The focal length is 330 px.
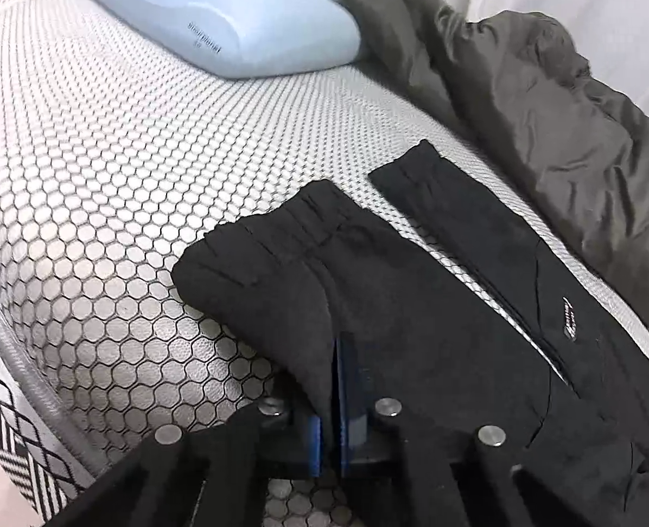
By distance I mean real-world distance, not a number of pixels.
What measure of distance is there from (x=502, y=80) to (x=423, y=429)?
22.81 inches

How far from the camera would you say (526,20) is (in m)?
0.498

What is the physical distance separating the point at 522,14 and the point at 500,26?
0.131 meters

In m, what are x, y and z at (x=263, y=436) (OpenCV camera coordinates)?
(-0.016, 0.043, 0.075)

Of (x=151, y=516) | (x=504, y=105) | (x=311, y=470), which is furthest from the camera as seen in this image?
(x=504, y=105)

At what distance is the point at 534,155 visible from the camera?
44.0cm

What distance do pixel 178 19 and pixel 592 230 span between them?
2.243 ft

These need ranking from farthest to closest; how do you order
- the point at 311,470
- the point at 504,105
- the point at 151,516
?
the point at 504,105 > the point at 311,470 > the point at 151,516

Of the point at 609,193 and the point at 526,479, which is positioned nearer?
the point at 526,479

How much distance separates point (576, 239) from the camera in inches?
17.55

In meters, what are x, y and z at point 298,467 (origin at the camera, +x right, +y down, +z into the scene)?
(-0.006, 0.048, 0.068)

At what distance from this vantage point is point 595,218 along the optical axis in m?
0.444

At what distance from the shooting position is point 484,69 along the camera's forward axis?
0.440 m

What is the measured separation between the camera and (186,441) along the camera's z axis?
6.7 cm

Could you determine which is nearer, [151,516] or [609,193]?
[151,516]

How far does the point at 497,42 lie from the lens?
0.467 meters

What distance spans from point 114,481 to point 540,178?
577 mm

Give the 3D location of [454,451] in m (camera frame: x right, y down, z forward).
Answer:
(0.031, 0.045, 0.066)

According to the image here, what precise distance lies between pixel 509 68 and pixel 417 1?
0.739 feet

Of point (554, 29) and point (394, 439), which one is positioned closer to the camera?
point (394, 439)

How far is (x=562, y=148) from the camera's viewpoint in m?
0.453

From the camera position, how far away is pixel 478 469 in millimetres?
57
